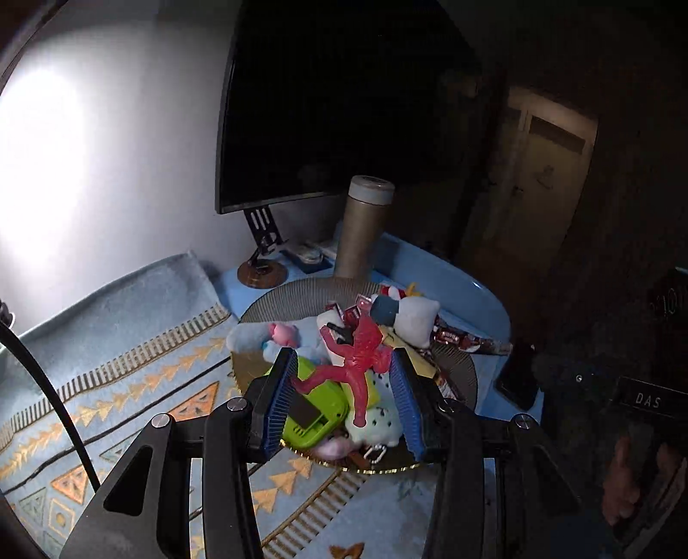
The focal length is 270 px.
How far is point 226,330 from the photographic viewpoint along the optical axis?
1.117 ft

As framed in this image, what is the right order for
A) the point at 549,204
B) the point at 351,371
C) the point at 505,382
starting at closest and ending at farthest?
1. the point at 351,371
2. the point at 505,382
3. the point at 549,204

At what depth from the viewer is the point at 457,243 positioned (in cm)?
172.7

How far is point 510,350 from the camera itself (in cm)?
39.1

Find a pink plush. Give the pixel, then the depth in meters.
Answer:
[284, 333], 0.242 meters

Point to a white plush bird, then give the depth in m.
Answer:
(415, 318), 0.287 m

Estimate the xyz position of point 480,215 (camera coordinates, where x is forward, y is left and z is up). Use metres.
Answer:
(1.672, -1.009, 0.513)

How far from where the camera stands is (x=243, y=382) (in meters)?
0.206

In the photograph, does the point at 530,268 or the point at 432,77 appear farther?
the point at 530,268

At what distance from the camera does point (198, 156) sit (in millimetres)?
312

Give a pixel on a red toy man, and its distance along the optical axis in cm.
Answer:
[359, 366], 12.3 cm

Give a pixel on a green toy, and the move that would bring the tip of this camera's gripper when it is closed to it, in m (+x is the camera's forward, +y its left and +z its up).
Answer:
(320,409), offset (0.055, 0.015, -0.058)

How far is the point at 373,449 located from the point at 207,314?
28.9 centimetres

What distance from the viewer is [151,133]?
0.235 meters

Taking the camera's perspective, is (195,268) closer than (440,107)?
Yes

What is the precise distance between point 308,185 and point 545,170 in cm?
350.9

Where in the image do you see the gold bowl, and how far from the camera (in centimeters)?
(284, 303), 33.0 centimeters

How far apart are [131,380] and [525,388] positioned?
0.557 meters

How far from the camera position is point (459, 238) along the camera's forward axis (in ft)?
5.644

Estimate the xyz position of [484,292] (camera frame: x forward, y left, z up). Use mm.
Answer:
(433, -263, -10)

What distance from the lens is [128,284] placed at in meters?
0.264

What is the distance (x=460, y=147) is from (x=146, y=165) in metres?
0.966
